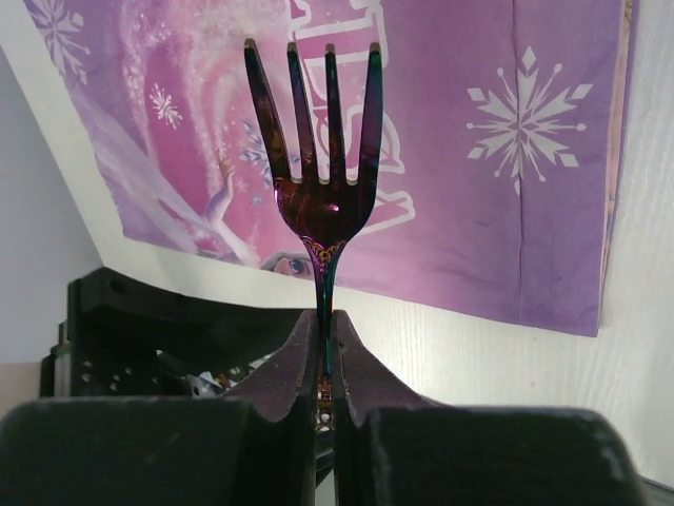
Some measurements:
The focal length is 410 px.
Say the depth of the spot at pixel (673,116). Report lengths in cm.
approximately 19.9 centimetres

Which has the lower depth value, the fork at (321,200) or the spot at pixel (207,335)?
the fork at (321,200)

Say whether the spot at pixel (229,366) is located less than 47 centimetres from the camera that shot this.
yep

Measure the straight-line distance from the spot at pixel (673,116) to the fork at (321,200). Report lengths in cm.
approximately 19.7 centimetres

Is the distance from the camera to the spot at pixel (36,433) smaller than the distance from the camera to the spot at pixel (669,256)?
yep

